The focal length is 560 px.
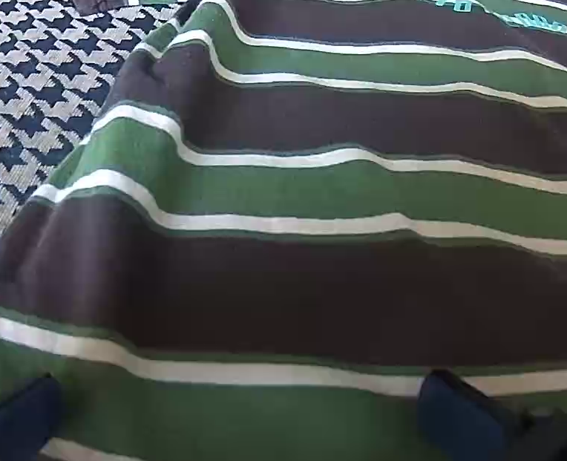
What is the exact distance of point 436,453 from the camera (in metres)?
0.139

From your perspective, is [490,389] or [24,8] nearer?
[490,389]

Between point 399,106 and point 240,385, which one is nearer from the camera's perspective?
point 240,385

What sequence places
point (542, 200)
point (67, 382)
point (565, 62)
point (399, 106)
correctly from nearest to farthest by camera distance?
1. point (67, 382)
2. point (542, 200)
3. point (399, 106)
4. point (565, 62)

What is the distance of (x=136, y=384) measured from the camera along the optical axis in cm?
14.6

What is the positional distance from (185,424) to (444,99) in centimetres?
17.1

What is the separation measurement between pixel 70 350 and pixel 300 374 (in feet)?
0.214

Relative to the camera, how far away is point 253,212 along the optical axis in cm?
18.6

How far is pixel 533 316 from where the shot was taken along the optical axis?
164 mm

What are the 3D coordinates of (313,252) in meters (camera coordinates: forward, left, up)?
(0.176, -0.010, -0.007)

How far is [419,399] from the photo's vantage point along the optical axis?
13.9 centimetres

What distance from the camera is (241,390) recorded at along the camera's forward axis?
14.7 centimetres

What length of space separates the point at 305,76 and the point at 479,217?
0.103m

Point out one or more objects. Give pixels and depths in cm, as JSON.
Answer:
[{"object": "striped T-shirt", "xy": [375, 181], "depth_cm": 19.5}]

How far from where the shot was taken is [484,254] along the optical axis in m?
0.177

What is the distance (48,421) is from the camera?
12.5 cm

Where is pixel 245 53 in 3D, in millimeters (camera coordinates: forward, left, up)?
(248, 17, 82)

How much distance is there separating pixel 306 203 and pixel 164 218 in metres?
0.048
